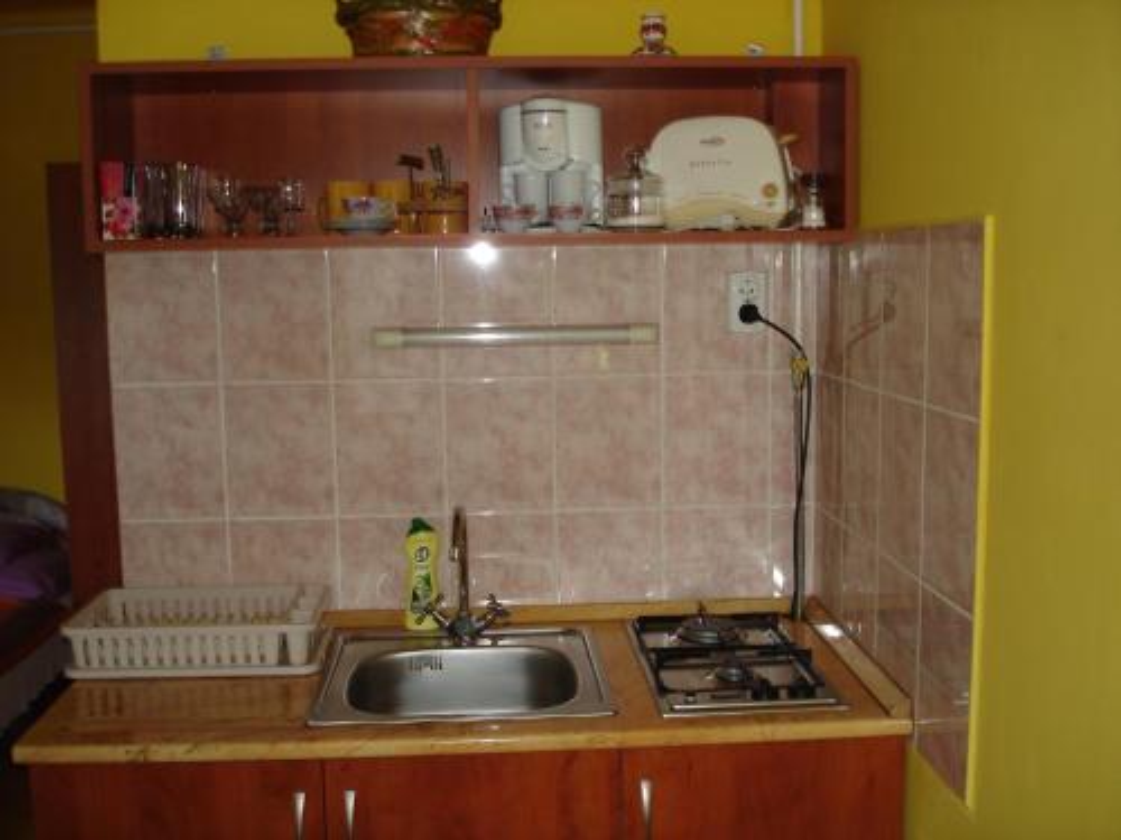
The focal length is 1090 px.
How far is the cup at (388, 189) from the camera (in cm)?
208.6
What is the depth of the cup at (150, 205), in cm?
197.5
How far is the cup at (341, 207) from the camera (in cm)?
203.7
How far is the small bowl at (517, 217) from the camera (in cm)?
199.1
